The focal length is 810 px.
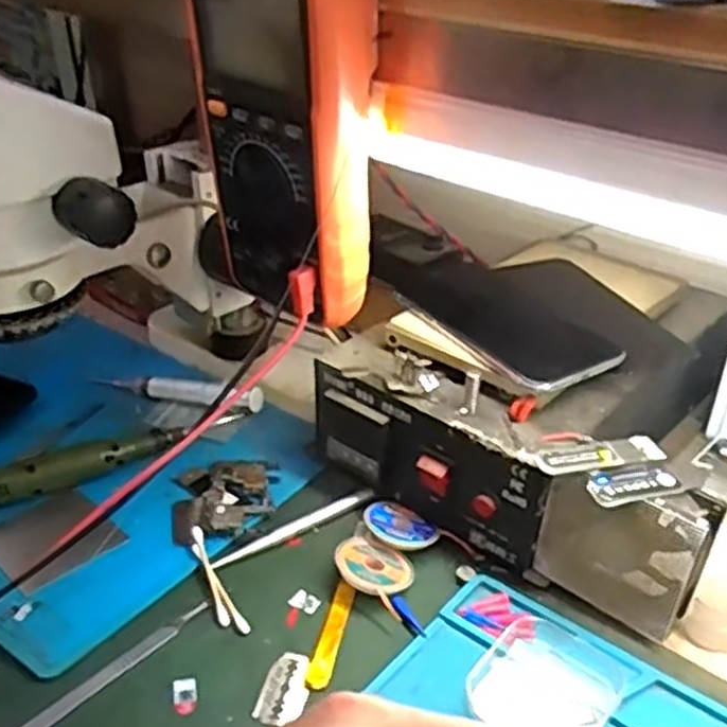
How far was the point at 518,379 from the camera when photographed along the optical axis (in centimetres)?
43.9

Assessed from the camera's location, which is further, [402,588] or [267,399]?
[267,399]

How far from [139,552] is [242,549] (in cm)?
6.2

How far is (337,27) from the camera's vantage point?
0.35 meters

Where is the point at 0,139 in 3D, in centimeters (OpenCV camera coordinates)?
(-17.4, -10.6, 40.1)

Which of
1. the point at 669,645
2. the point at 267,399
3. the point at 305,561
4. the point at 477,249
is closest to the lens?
the point at 669,645

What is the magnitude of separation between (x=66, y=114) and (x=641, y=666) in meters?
0.40

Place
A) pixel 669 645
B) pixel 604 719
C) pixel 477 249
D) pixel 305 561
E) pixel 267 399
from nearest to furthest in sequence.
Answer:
pixel 604 719 < pixel 669 645 < pixel 305 561 < pixel 267 399 < pixel 477 249

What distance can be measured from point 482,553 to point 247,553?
138mm

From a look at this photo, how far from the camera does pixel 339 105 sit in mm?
374

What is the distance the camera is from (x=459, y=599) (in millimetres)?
442

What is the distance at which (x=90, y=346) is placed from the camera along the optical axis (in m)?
0.66

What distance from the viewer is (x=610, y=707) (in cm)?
37.8

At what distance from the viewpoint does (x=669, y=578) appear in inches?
15.70

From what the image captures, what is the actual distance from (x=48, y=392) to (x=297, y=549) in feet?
0.79

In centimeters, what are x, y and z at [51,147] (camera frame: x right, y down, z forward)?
(-15.7, -10.7, 41.9)

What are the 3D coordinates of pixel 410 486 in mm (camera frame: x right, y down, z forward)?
(29, 77, 498)

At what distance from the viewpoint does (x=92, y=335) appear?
0.67 m

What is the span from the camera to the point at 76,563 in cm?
45.0

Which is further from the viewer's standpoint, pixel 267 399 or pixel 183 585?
pixel 267 399

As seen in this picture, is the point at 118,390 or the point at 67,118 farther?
the point at 118,390

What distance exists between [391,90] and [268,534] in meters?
0.26

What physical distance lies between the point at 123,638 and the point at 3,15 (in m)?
2.18
